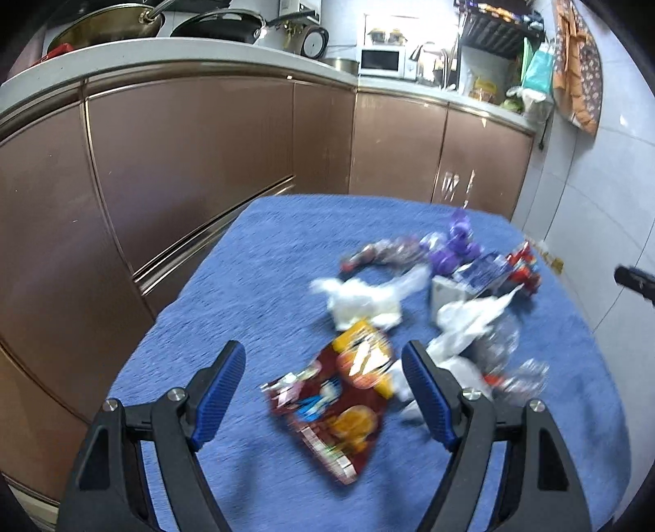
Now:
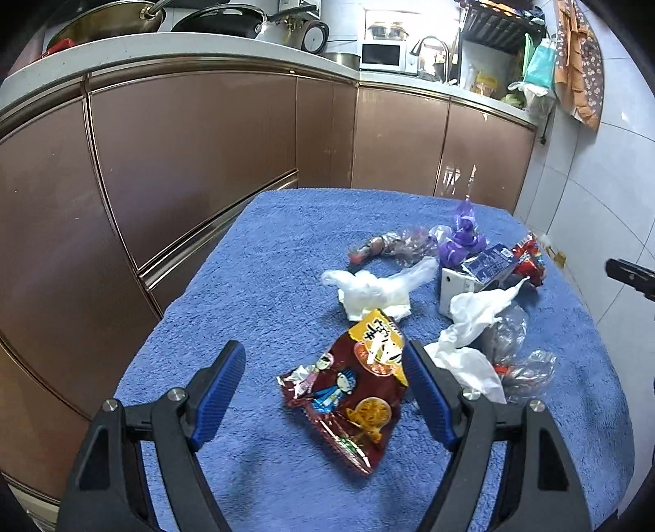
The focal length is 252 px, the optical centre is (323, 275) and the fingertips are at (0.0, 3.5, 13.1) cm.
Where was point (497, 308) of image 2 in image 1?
[488, 318]
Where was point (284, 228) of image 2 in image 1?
[277, 235]
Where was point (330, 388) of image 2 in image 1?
[316, 396]
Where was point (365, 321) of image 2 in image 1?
[352, 330]
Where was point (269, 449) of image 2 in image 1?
[256, 454]
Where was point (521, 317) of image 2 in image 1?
[514, 326]
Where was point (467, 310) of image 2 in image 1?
[457, 320]
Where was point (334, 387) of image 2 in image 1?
[320, 395]
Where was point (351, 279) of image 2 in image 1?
[341, 287]
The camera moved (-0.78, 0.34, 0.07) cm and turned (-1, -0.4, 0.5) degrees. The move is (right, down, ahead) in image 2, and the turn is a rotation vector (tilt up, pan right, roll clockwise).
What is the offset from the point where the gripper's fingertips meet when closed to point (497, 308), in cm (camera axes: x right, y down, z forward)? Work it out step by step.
In image 1: (488, 318)
Lens distortion: too large to triangulate
Depth ≈ 17.1 cm
Right of the camera ≈ 14.4 cm
Down from the camera ≈ 2.7 cm
Offset = (right, down, depth) - fingertips = (14.4, 2.7, 17.1) - (0.0, 3.5, 13.1) = (14.4, -0.8, 4.0) cm
Between the fingers? no
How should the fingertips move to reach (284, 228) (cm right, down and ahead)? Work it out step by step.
In image 1: (277, 235)
Lens distortion: small
Corrected for the turn = (277, 235) rotated by (1, 0.4, -0.5) degrees = (278, 231)
Parallax in x = 278 - 284 = -6 px, too small to triangulate
Depth ≈ 36.3 cm
Right of the camera ≈ -5.7 cm
Down from the camera ≈ -6.9 cm
Offset = (right, down, depth) - fingertips = (-5.7, -6.9, 36.3) - (0.0, 3.5, 13.1) = (-5.7, -10.4, 23.2) cm
Between the fingers? no
